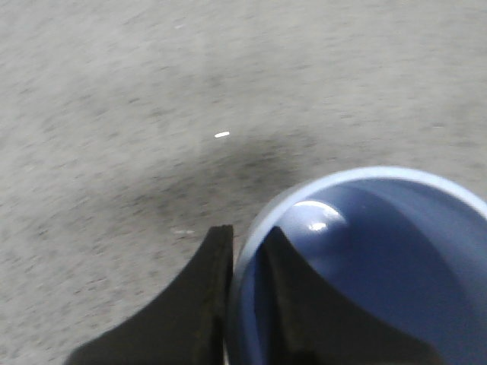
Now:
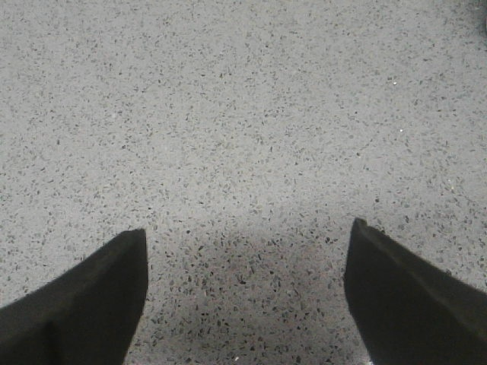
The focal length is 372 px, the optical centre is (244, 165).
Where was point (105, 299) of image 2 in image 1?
on the gripper
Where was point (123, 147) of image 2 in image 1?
out of view
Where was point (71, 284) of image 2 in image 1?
on the gripper
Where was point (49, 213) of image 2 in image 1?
out of view
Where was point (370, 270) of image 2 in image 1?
on the gripper
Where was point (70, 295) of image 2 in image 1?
on the gripper
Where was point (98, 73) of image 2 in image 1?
out of view
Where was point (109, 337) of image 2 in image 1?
on the gripper
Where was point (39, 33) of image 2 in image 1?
out of view
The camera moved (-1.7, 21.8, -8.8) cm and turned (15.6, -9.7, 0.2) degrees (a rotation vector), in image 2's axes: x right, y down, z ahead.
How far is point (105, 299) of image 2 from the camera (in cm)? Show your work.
Match in image 1: it moves with the camera, so can't triangulate
Estimated depth ≈ 8.6 cm
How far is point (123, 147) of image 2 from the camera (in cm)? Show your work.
Match in image 1: out of view, so can't triangulate
Estimated depth ≈ 26.3 cm
